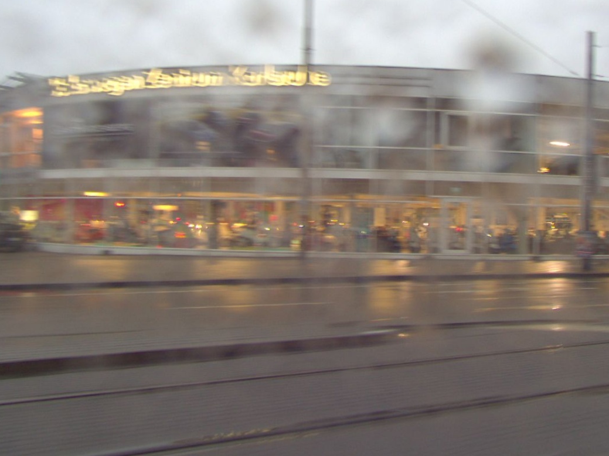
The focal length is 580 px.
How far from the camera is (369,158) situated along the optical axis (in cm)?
2216

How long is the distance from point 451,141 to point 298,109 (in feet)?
19.8

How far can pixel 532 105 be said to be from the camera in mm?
22756

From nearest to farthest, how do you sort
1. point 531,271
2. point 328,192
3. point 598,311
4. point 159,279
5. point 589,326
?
point 589,326, point 598,311, point 159,279, point 531,271, point 328,192

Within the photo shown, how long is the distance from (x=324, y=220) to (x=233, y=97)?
5.79 m

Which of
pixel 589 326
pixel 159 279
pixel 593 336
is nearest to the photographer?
pixel 593 336

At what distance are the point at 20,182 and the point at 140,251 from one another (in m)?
10.6

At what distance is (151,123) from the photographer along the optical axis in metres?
23.2

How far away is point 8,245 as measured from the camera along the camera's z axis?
26.5 metres

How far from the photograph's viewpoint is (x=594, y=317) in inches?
344

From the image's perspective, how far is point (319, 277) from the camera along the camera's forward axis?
22.2 m

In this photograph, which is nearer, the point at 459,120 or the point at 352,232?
the point at 352,232

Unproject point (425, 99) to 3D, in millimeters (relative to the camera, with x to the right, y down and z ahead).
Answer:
(4979, -5075, 23321)

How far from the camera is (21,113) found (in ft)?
97.2

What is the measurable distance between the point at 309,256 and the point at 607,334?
1550 centimetres

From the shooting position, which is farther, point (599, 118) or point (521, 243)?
point (599, 118)

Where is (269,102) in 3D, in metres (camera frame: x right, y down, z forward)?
(-1.31, -4.64, 22.26)

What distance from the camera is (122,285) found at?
14.5 m

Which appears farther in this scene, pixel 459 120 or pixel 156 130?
pixel 459 120

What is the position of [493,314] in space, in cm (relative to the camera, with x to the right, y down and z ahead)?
(300, 132, 899)

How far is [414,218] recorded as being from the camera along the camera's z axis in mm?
22059

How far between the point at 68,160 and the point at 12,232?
3.71m

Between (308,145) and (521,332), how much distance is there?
50.2ft
